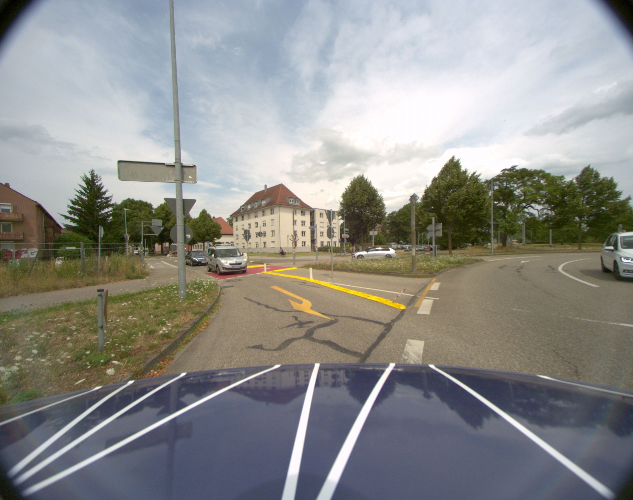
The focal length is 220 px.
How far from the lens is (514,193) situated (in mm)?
39318

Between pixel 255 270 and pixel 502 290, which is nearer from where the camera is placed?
pixel 502 290

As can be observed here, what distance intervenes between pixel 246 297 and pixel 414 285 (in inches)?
266

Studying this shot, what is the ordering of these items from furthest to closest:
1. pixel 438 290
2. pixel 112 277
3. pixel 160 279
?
1. pixel 160 279
2. pixel 112 277
3. pixel 438 290

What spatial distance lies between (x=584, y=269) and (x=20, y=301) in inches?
1033

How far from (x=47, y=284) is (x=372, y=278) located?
544 inches

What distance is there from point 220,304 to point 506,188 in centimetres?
4885

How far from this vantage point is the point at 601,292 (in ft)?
23.0

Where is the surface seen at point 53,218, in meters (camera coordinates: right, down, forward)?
(-59.91, -7.62, 50.39)

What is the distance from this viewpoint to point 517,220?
30140 mm

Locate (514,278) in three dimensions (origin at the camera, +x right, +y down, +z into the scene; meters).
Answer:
(9.12, 1.23, 10.29)

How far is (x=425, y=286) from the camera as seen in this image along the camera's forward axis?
9.26 m

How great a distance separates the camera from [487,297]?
698 centimetres

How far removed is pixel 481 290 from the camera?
7.97m

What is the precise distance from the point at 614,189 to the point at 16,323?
170ft

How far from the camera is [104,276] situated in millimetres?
11262

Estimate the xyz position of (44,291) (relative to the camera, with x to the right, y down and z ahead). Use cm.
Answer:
(-1076, 152, 874)

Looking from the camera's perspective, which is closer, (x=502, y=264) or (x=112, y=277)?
(x=112, y=277)

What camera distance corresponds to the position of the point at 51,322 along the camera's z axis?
5.17 m

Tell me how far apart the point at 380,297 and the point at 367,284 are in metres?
2.58

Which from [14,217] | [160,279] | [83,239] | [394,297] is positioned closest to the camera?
[394,297]

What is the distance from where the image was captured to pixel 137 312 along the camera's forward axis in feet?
18.6

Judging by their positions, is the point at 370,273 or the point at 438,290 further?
the point at 370,273
